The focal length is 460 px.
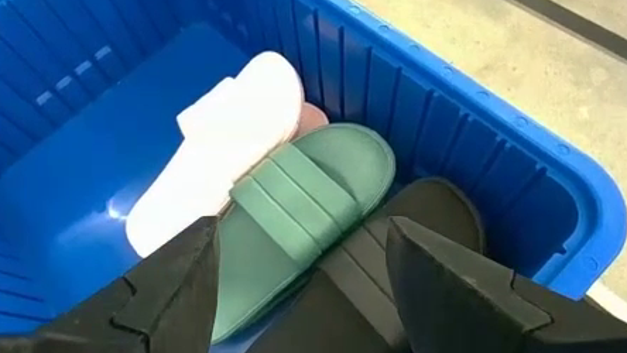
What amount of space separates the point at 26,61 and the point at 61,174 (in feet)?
0.487

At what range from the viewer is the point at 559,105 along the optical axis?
151.6cm

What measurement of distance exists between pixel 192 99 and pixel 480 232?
394 mm

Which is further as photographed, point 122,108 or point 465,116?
point 122,108

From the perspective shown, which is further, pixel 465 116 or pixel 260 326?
pixel 260 326

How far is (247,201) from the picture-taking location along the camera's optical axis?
1.307 feet

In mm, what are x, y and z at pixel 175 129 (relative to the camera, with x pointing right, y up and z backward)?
(-180, 62, -584)

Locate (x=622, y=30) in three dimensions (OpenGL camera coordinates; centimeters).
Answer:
(103.0, 49.2, -160.9)

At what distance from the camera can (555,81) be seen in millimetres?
1552

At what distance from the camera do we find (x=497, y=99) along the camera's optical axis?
13.41 inches

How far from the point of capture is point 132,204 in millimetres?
548

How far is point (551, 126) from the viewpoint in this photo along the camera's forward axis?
149.0 cm

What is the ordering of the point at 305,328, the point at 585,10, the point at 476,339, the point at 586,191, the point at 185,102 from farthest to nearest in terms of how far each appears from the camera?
the point at 585,10, the point at 185,102, the point at 305,328, the point at 586,191, the point at 476,339

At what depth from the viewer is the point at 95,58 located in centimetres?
56.8

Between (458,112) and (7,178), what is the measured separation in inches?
21.99

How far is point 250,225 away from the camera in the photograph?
42.9 centimetres

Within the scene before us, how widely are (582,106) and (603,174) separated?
138.1 centimetres

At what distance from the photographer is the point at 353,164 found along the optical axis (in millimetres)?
407

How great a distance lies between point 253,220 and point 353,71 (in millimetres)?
167

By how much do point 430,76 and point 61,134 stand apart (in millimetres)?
490

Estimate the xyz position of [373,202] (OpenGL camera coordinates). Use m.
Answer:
(0.050, -0.022, -0.403)

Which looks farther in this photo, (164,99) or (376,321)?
(164,99)

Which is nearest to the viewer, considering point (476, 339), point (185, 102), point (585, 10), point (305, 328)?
point (476, 339)
